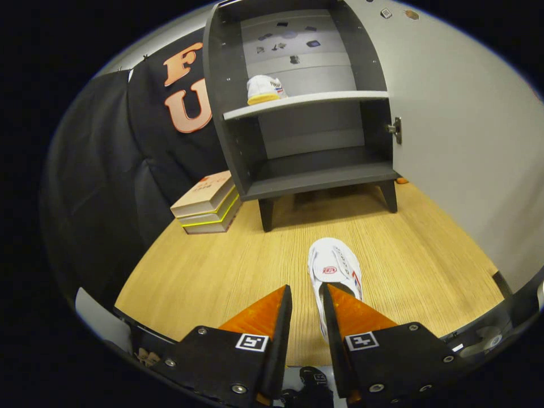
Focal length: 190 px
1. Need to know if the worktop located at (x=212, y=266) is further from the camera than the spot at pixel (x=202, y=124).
no
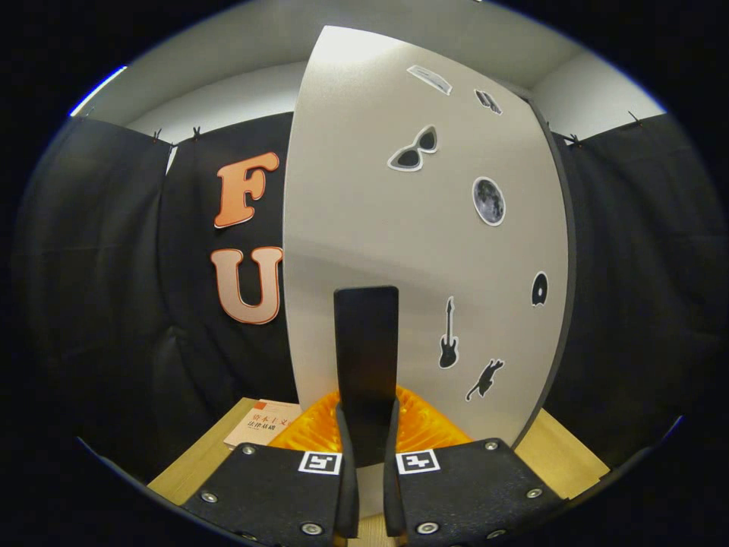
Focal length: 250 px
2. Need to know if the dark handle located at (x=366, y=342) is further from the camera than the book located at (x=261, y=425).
no
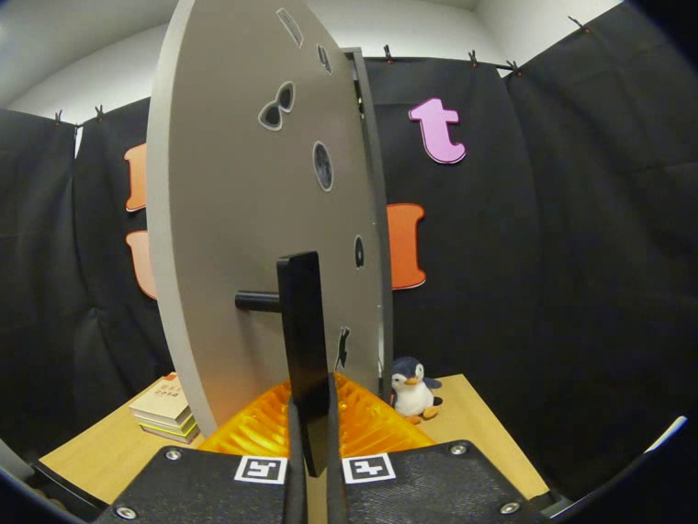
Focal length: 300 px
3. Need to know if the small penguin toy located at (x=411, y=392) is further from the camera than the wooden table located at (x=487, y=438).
yes
